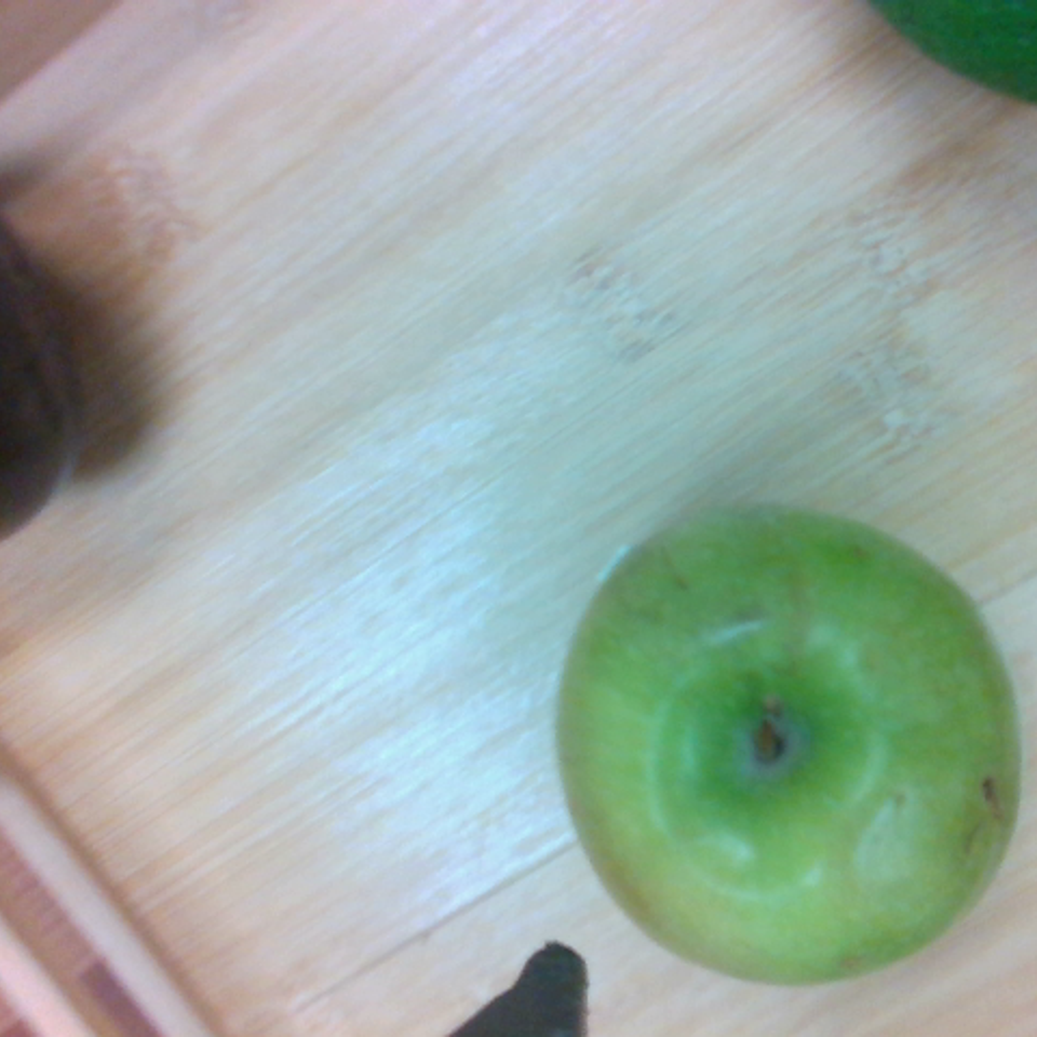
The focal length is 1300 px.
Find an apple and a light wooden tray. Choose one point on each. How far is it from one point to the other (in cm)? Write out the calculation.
Apple: pixel (789, 739), depth ≈ 15.5 cm
Light wooden tray: pixel (456, 292), depth ≈ 19.9 cm
Difference across the image ≈ 7.6 cm
Depth difference = 19.9 - 15.5 = 4.4 cm
Straight-line distance = sqrt(difference across the image^2 + depth difference^2) = sqrt(7.6^2 + 4.4^2) = 8.8 cm
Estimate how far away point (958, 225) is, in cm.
19.0
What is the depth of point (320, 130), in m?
0.197
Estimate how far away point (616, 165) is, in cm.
19.4
